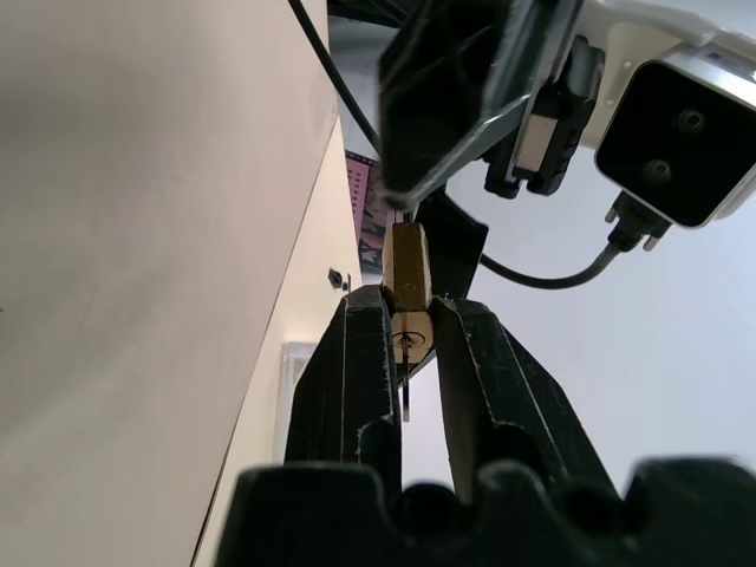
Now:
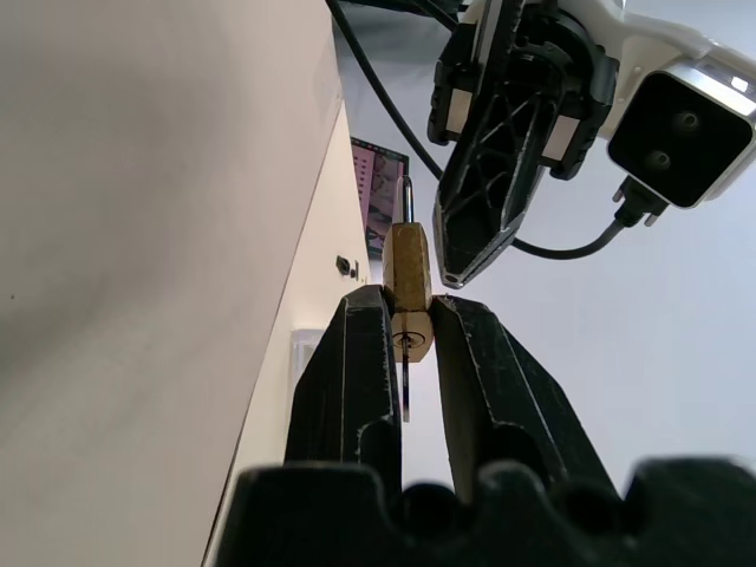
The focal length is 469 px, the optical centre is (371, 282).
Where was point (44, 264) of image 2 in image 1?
out of view
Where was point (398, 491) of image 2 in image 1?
on the gripper
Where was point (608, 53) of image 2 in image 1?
[591, 43]
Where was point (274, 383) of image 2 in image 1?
[263, 398]
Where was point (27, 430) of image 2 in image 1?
out of view
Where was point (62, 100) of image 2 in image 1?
out of view
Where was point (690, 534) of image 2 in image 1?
on the gripper
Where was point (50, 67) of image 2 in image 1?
out of view
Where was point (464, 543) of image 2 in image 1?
on the gripper
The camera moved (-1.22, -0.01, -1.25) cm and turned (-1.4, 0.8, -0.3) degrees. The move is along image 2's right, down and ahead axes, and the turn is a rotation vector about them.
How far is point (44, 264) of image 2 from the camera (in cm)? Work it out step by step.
In image 1: out of view, so can't triangulate
Estimated depth ~ 16.6 cm
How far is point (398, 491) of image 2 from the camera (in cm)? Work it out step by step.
In image 1: it moves with the camera, so can't triangulate
Estimated depth ~ 6.3 cm
